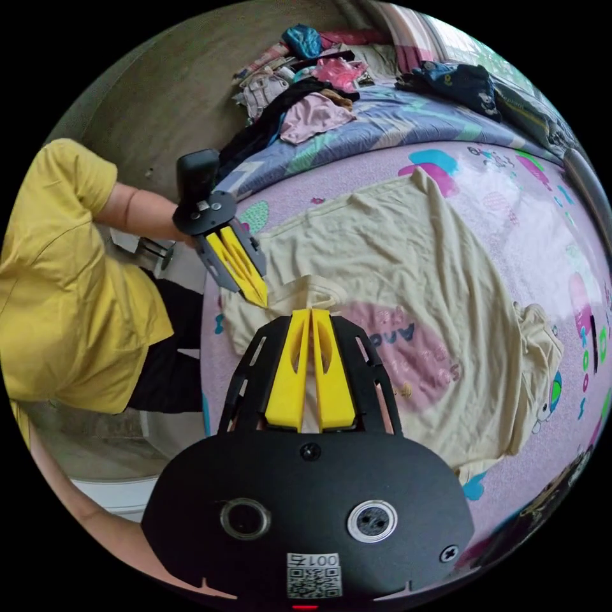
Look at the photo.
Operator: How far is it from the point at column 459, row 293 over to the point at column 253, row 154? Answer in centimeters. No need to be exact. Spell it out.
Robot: ninety-five centimetres
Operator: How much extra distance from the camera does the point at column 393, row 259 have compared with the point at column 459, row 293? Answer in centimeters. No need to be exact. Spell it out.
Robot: seven centimetres
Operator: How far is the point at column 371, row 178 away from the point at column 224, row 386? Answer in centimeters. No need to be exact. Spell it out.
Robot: sixty-eight centimetres
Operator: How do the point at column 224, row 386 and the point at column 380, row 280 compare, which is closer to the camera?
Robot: the point at column 380, row 280
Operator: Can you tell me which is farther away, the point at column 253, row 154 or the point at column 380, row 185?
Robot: the point at column 253, row 154
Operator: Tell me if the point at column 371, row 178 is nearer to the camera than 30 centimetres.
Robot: nope
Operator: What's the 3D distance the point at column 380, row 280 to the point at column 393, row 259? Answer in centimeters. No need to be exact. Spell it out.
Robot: five centimetres
